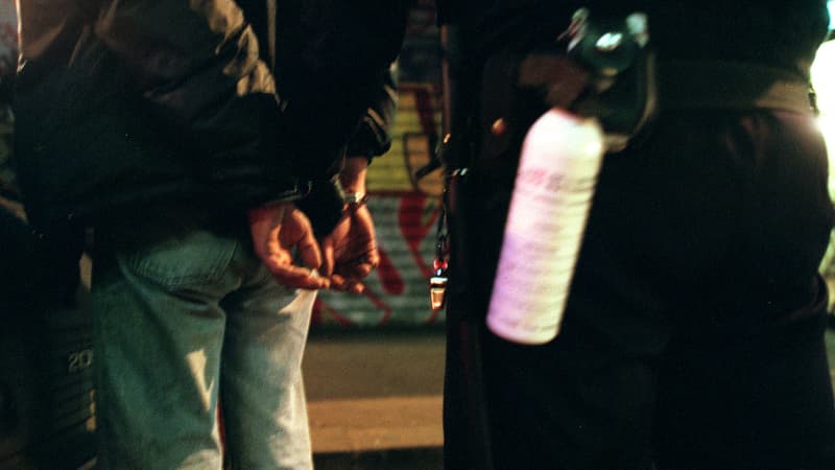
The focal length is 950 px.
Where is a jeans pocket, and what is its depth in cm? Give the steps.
Location: (182, 260)
Edge pixels: (120, 263), (234, 253)
Span in pixels = √((234 - 120)² + (263 - 253)²) = 114 px
Real span ≈ 14.8 cm
Distance = focal length · real span / span in pixels = 950 · 14.8 / 114 = 123.3 cm
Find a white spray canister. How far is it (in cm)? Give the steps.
Location: (546, 227)
Edge pixels: (517, 342), (573, 114)
Span in pixels = √((573 - 517)² + (342 - 114)²) = 235 px
Real span ≈ 24.3 cm
Distance = focal length · real span / span in pixels = 950 · 24.3 / 235 = 98.2 cm
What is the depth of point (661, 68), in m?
1.013
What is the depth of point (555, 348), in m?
1.031
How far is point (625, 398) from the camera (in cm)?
104.0
